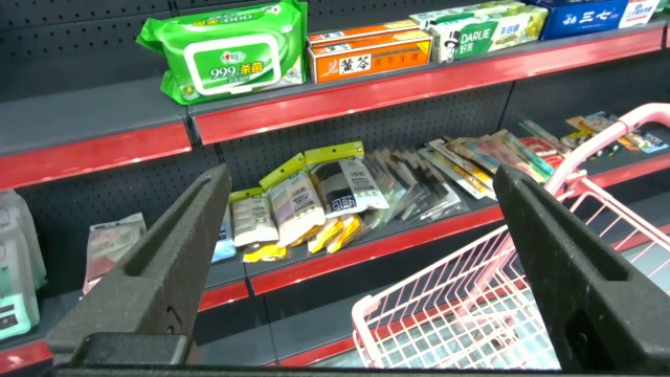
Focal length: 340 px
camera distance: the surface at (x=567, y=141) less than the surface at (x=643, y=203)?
Yes.

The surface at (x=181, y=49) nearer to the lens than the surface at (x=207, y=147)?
Yes.

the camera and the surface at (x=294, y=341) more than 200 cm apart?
No.

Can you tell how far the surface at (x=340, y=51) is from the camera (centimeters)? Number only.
48.7

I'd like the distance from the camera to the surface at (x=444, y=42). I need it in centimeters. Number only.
52.5

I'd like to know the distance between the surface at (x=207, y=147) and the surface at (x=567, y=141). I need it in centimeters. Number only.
105.5

